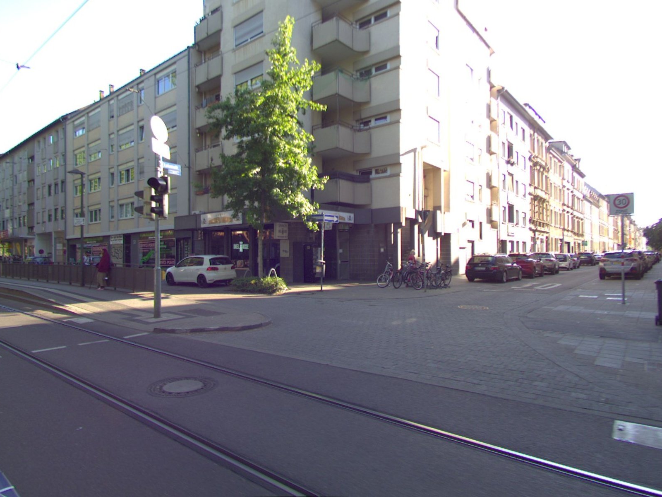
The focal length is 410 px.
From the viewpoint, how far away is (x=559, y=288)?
58.8 ft

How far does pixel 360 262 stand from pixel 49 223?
38.8 m

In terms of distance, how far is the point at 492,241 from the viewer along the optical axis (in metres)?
34.0

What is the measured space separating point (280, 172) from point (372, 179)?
23.1 ft

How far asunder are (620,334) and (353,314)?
5.24m

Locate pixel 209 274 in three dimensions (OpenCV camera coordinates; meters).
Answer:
(-5.41, 1.15, 18.08)

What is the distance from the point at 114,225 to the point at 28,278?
13.7m

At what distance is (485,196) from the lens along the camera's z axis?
108 ft

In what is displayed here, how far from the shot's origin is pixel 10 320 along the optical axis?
365 inches

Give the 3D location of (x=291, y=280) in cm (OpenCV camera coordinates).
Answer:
(-202, 159, 2102)

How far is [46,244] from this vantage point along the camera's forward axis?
156ft

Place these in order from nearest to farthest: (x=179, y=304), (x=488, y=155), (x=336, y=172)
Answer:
(x=179, y=304) → (x=336, y=172) → (x=488, y=155)

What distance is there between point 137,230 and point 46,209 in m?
21.7

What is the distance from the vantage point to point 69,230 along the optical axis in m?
39.2

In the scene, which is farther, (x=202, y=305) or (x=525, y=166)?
(x=525, y=166)

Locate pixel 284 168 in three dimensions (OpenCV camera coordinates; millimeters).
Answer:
(-1878, -3113, 16533)

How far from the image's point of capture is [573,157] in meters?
67.2

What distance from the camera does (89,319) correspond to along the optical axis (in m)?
9.36

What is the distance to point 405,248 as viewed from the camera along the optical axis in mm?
24817

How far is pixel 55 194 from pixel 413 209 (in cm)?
3992

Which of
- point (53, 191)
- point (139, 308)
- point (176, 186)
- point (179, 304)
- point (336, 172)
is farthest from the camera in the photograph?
point (53, 191)

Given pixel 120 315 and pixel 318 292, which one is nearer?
pixel 120 315

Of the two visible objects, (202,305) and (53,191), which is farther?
(53,191)
